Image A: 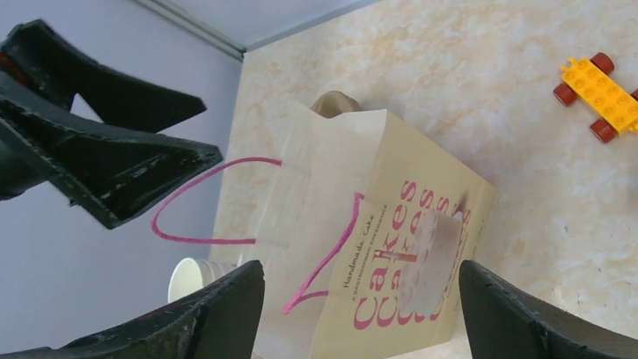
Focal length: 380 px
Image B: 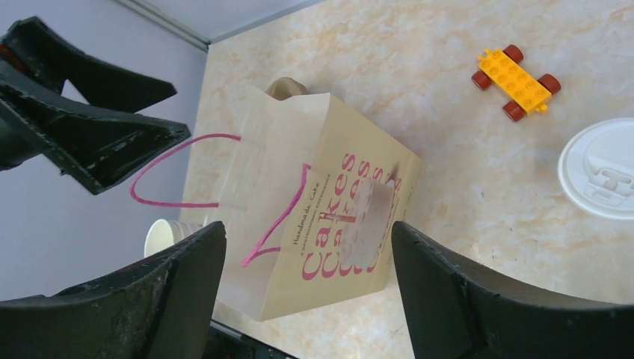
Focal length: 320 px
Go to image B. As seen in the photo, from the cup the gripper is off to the right.
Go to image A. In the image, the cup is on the left.
